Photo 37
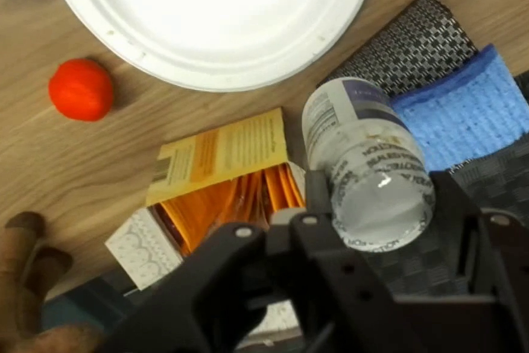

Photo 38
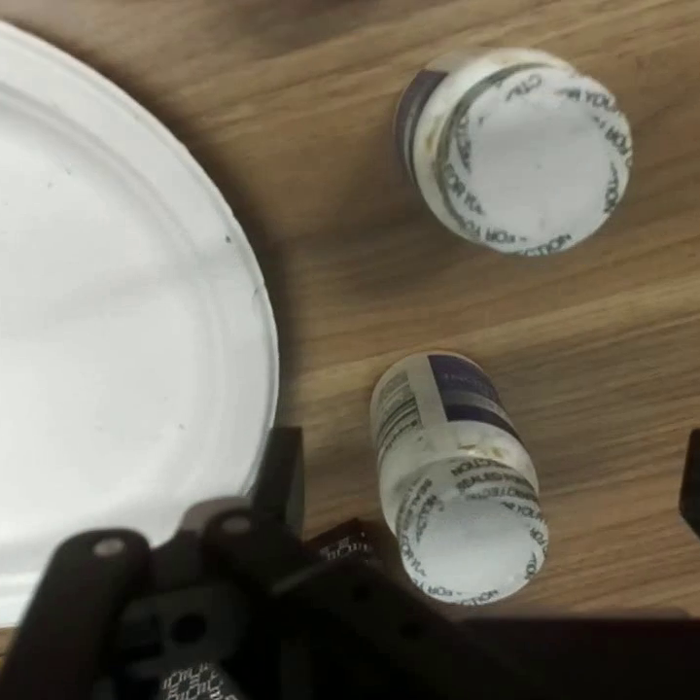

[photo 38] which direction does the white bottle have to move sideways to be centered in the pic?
left
